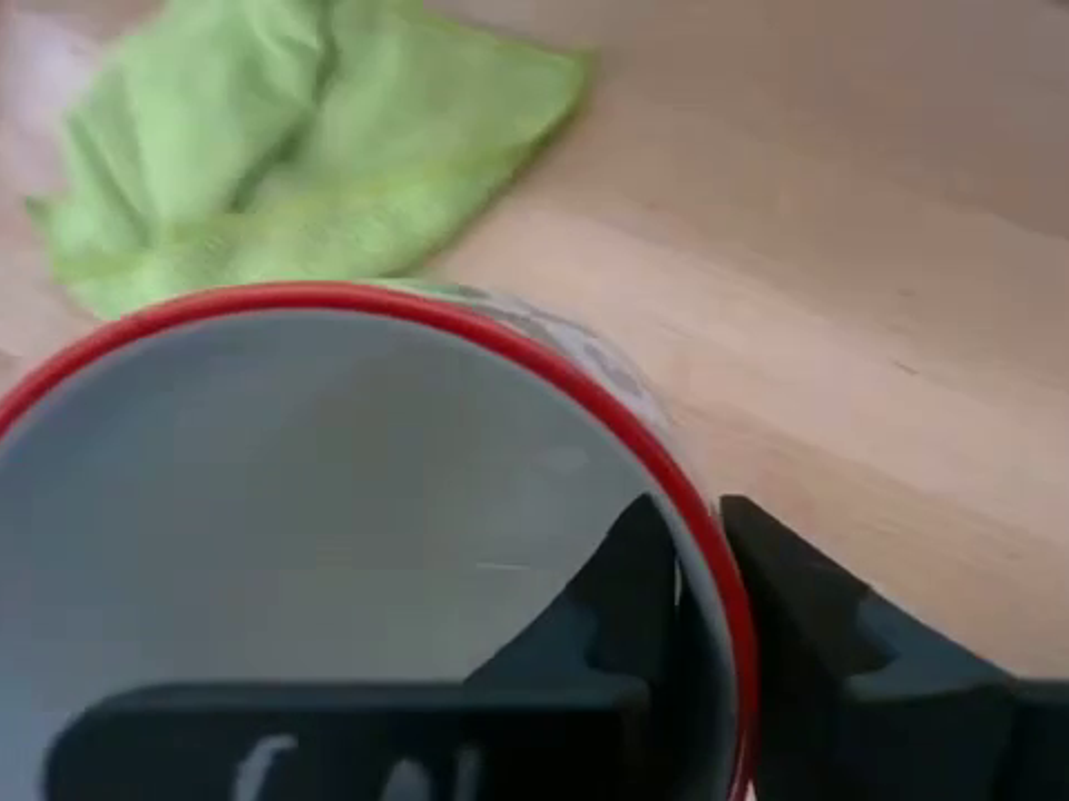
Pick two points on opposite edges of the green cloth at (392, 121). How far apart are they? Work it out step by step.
True size: about 20.2 cm
Edges: (67, 169), (580, 94)
Size in pixels = sqrt((580 - 67)^2 + (169 - 94)^2) = 518 px
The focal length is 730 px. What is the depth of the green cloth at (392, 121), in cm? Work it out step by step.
Depth = focal length * true size / size in pixels = 730 * 20.2 / 518 = 28.5 cm
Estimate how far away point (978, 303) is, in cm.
23.9
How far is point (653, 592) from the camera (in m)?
0.073
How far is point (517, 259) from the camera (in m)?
0.270
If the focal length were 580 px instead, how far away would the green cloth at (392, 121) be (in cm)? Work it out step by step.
Depth = focal length * true size / size in pixels = 580 * 20.2 / 518 = 22.6 cm
